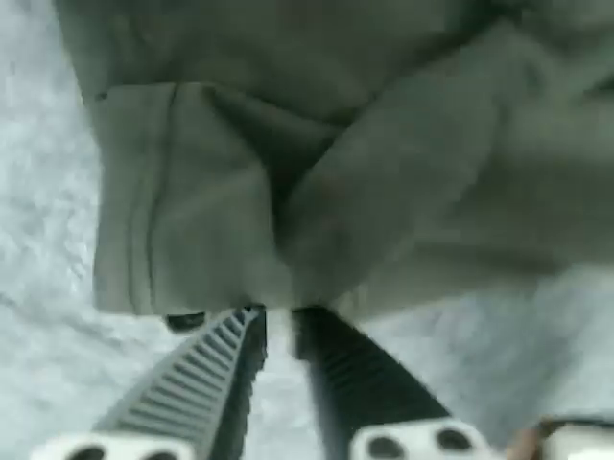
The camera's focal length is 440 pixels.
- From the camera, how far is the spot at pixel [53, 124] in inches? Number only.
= 5.6
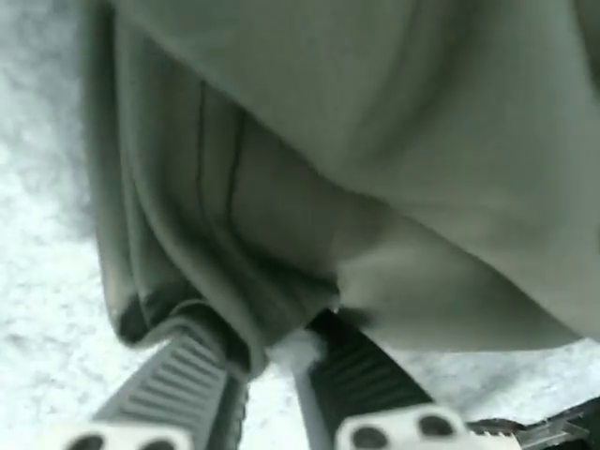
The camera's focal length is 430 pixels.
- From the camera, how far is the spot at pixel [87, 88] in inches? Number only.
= 3.1
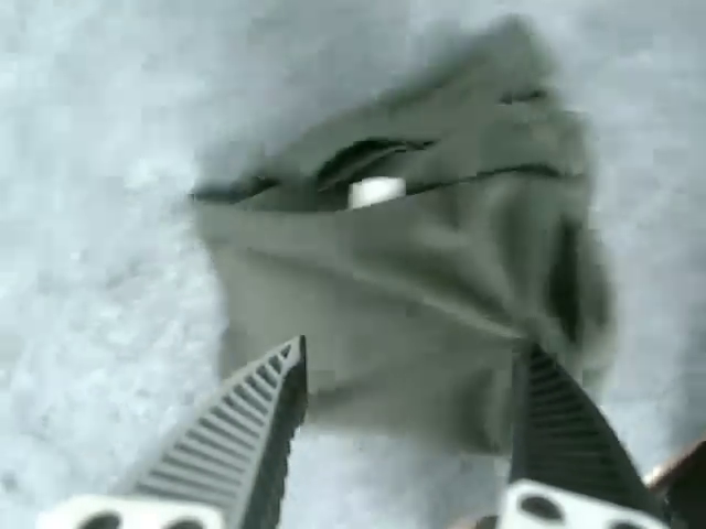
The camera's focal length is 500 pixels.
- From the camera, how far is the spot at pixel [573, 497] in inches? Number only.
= 2.9
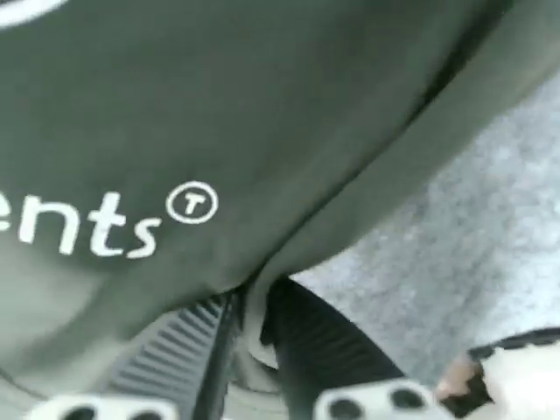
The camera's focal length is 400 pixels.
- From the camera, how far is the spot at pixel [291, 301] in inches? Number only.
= 4.3
